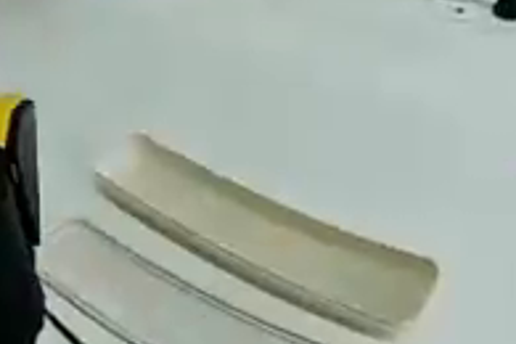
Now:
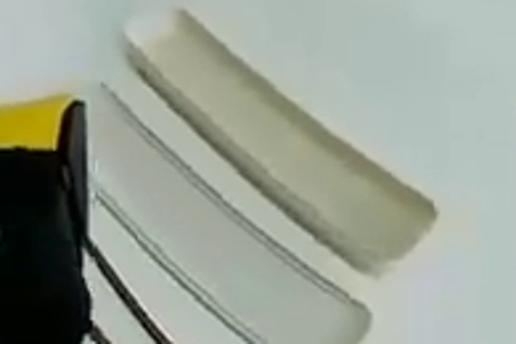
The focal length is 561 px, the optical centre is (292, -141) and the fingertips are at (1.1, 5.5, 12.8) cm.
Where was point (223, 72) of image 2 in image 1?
[197, 186]
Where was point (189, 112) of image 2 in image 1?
[173, 231]
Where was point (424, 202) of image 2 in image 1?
[423, 261]
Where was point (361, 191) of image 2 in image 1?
[359, 267]
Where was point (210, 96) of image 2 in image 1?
[190, 212]
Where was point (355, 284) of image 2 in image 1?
out of view
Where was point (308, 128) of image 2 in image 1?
[292, 220]
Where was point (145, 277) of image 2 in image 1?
out of view
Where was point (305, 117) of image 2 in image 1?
[287, 211]
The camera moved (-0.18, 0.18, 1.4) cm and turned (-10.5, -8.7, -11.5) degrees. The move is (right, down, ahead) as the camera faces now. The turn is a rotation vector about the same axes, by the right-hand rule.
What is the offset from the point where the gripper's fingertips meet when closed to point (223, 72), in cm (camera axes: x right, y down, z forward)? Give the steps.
Same point in image 1: (197, 186)
Lens distortion: too large to triangulate
Depth ≈ 36.3 cm
Right of the camera ≈ -4.7 cm
Down from the camera ≈ 14.6 cm
Offset = (right, down, depth) − fingertips = (-4.7, 14.6, 36.3) − (1.1, 5.5, 12.8) = (-5.8, 9.1, 23.5) cm
Between the fingers? no
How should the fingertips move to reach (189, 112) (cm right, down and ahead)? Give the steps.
Same point in image 1: (173, 231)
Lens distortion: too large to triangulate
Depth ≈ 33.7 cm
Right of the camera ≈ -6.8 cm
Down from the camera ≈ 16.6 cm
Offset = (right, down, depth) − fingertips = (-6.8, 16.6, 33.7) − (1.1, 5.5, 12.8) = (-7.9, 11.1, 20.9) cm
Between the fingers? no
